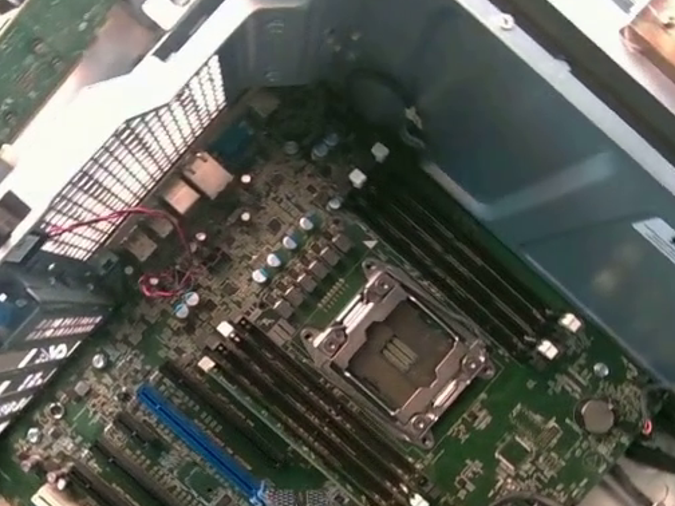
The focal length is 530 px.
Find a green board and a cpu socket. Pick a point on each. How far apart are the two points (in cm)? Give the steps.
Green board: at (512, 435), depth ≈ 31.6 cm
Cpu socket: at (397, 346), depth ≈ 31.4 cm
Difference in the image plane ≈ 8.9 cm
Depth difference = 31.6 − 31.4 = 0.2 cm
Straight-line distance = √(difference in the image plane² + depth difference²) = √(8.9² + 0.2²) = 8.9 cm
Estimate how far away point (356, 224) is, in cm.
31.6
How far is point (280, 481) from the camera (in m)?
0.313
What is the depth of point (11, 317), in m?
0.204
